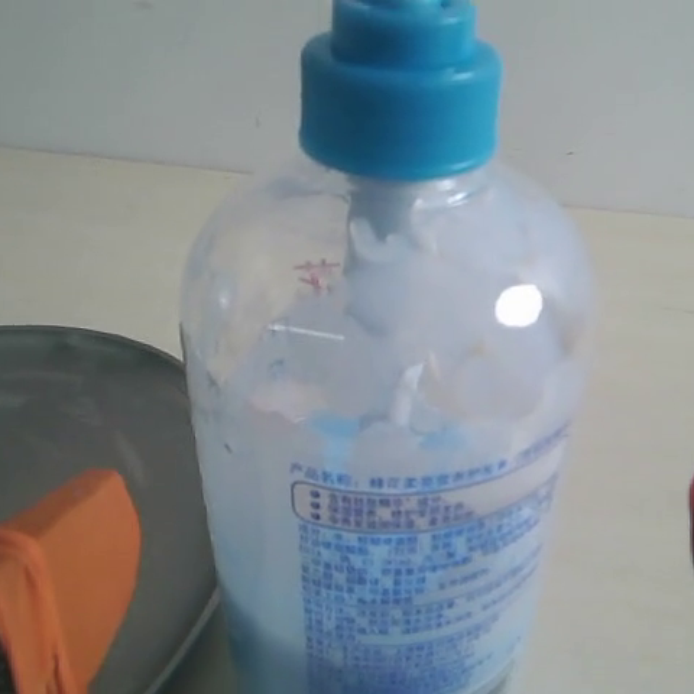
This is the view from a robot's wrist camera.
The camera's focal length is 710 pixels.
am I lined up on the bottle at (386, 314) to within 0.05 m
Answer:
yes
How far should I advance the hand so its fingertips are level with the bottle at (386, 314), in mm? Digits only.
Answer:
13
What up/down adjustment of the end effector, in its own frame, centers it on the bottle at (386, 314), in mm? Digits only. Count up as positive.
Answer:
32
